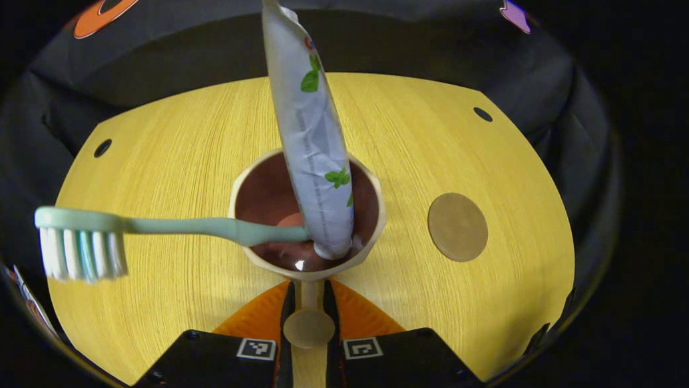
Which object lies further away from the lens, pixel (427, 149) or pixel (459, 271)?
Answer:
pixel (427, 149)
What depth does the camera see pixel (150, 253) at?
Answer:
18.5cm
Please report the distance between the lens and pixel (176, 93).
Answer:
34.5cm
Depth reading at pixel (399, 164)?
Answer:
30.4cm
